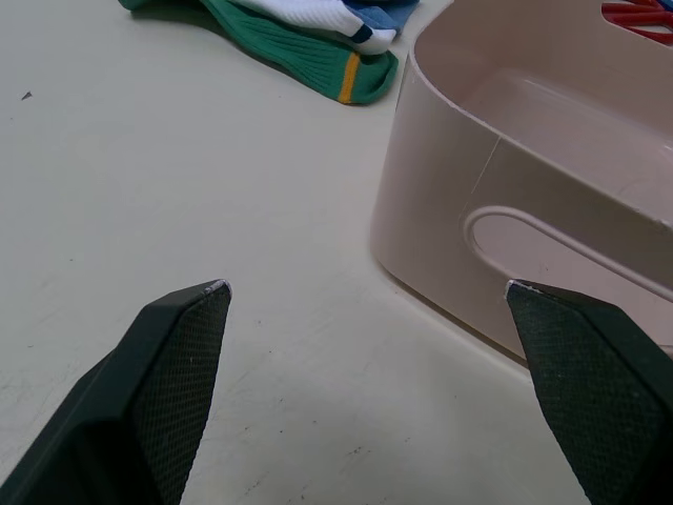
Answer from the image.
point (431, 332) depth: 7.0 inches.
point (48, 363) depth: 5.9 inches.
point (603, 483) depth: 2.7 inches.
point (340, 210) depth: 8.3 inches.
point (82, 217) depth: 7.3 inches.
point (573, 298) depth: 3.2 inches.
